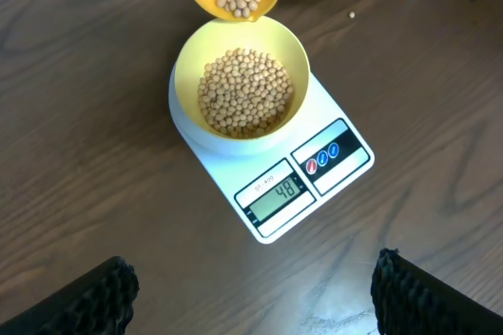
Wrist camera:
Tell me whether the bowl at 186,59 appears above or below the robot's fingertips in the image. The bowl at 186,59 appears above the robot's fingertips in the image.
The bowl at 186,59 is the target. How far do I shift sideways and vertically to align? Needs 6.1 cm left and 3.4 cm up to point at the bowl at 186,59.
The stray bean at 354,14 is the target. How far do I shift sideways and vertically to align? Needs 12.0 cm right and 7.1 cm up to point at the stray bean at 354,14.
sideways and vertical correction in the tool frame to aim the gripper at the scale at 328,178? Aligning the claw with the scale at 328,178 in gripper coordinates takes 7.7 cm right and 8.2 cm down.
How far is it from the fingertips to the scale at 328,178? 23.8 cm in a straight line.
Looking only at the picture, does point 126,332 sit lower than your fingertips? Yes.
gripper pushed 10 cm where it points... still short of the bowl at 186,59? Yes
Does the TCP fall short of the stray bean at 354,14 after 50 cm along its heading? No
